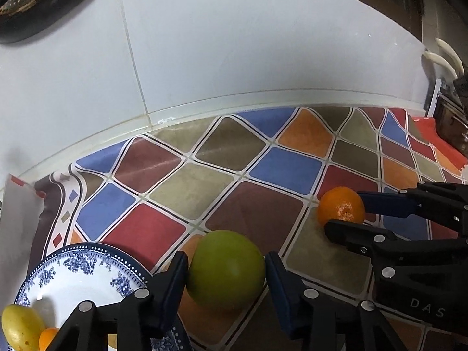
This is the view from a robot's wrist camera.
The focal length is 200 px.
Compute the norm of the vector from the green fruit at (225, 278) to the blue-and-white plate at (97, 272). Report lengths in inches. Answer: 5 in
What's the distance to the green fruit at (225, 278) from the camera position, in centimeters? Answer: 10 cm
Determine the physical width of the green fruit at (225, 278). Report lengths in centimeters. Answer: 4 cm
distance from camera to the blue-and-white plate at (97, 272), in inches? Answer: 5 in
